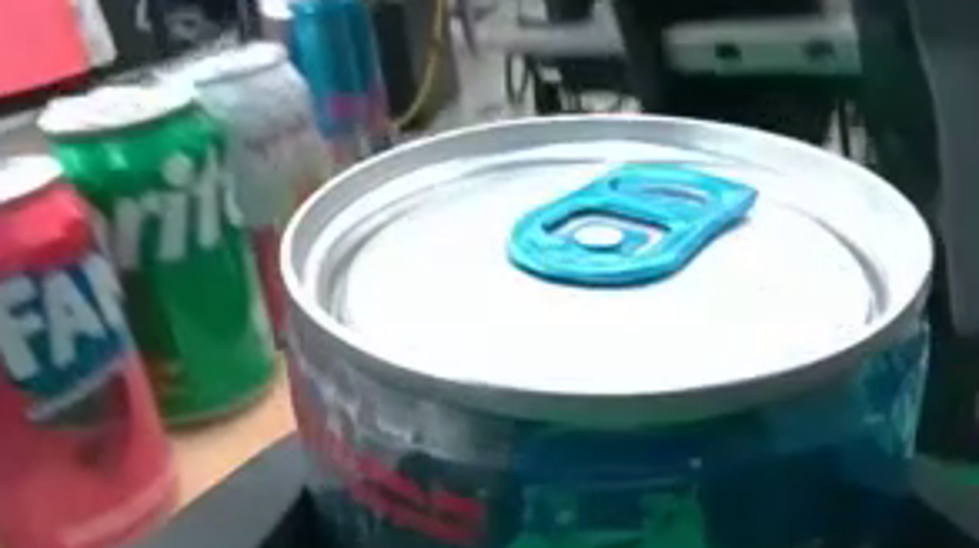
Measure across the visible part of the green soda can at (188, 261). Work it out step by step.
Physical span ≈ 12.7 cm
Edge pixels: (114, 87), (247, 401)
Span in the image = √((247 − 114)² + (401 − 87)²) = 341 px
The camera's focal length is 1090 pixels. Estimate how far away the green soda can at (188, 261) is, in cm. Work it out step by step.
Depth = focal length × physical span ÷ span in the image = 1090 × 12.7 ÷ 341 = 40.6 cm
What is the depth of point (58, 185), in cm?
32.3
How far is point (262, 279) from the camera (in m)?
0.449
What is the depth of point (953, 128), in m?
0.167
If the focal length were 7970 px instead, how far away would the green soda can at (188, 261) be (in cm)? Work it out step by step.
Depth = focal length × physical span ÷ span in the image = 7970 × 12.7 ÷ 341 = 296.8 cm
